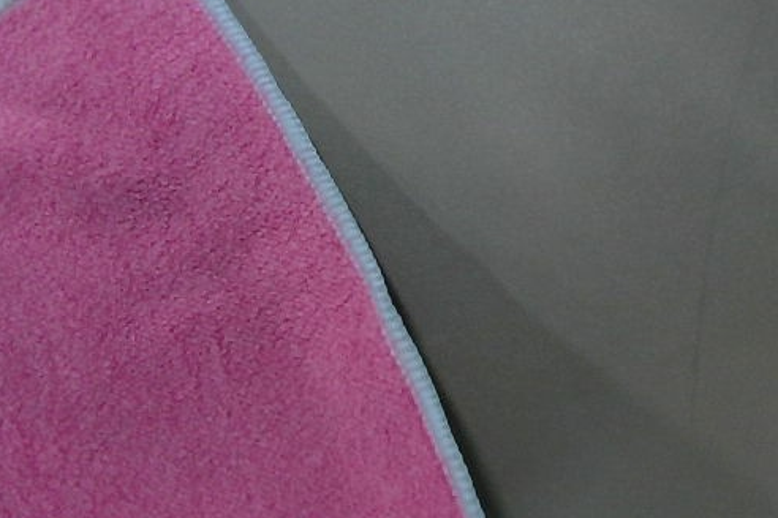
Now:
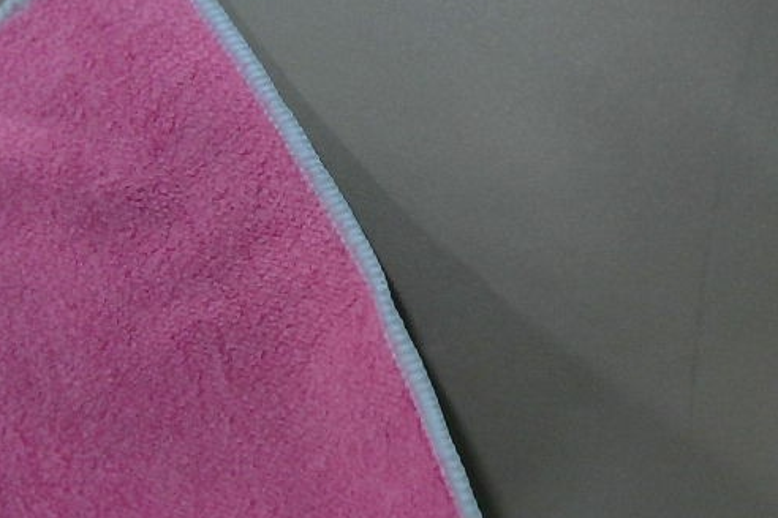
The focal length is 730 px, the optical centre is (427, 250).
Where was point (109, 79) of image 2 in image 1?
[110, 68]
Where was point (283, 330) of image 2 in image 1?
[281, 325]
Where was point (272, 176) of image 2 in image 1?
[270, 168]
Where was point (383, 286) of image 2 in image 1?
[379, 282]
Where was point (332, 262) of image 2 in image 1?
[328, 257]
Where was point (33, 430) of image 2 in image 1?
[31, 421]
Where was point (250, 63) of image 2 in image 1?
[251, 52]
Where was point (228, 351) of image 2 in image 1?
[226, 344]
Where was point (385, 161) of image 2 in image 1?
[385, 150]
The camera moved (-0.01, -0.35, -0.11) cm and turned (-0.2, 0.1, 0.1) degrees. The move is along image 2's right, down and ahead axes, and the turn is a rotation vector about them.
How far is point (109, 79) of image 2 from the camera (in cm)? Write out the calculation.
Match in image 1: (110, 68)
Lens distortion: small
Without the rotation = (110, 68) rotated by (0.2, -0.1, -0.1) degrees = (108, 66)
Disparity in y = 66 − 79 = -13 px
Pixels from centre = 66 − 250 = -184 px
Depth = (focal length × move down − pixels from centre × move ahead) ÷ disparity = (730 × (-0.35) − (-184) × (-0.11)) ÷ (-13) = (-255.5 − 20.24) ÷ (-13) = -275.74 ÷ (-13) = 21.2 cm
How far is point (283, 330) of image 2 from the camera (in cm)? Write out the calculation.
Match in image 1: (281, 325)
Lens distortion: small
Without the rotation = (281, 325) rotated by (0.2, -0.1, -0.1) degrees = (280, 323)
Disparity in y = 323 − 330 = -7 px, too small to triangulate
Depth ≈ 20.2 cm
